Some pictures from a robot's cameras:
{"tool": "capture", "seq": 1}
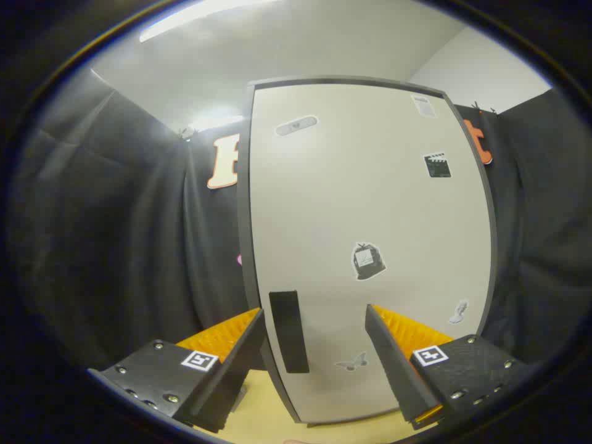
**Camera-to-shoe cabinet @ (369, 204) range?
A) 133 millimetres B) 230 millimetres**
B

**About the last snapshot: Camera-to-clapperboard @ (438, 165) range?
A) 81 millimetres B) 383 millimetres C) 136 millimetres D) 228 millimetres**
D

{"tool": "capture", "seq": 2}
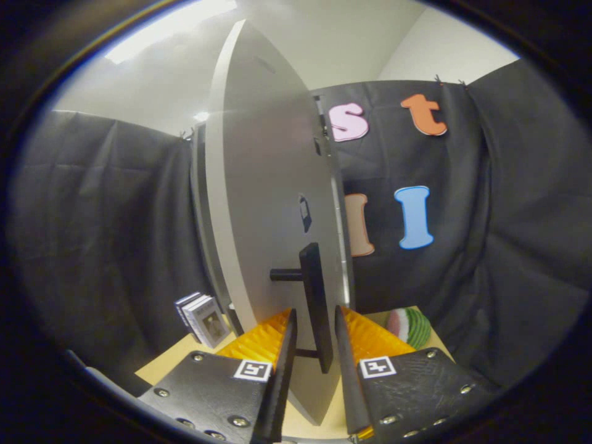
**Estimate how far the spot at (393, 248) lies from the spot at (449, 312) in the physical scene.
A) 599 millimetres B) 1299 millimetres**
A

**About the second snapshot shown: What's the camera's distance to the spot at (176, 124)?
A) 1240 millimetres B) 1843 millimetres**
A

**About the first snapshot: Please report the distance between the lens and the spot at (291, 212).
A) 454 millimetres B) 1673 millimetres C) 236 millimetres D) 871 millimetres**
C

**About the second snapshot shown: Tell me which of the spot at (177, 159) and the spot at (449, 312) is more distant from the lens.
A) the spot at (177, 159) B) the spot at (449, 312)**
A

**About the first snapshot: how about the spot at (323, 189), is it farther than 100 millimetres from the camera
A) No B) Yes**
B

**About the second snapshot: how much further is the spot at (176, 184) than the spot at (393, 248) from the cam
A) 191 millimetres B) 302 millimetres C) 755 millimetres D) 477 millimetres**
A

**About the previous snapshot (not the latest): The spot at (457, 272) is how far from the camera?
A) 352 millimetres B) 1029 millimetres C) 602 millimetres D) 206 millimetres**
D

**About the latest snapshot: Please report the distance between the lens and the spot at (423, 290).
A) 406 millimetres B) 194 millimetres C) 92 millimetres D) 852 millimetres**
D

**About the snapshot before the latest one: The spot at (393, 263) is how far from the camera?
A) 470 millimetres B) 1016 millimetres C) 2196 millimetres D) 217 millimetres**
D

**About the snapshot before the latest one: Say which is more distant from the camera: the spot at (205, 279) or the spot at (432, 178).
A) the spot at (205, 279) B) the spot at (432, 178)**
A

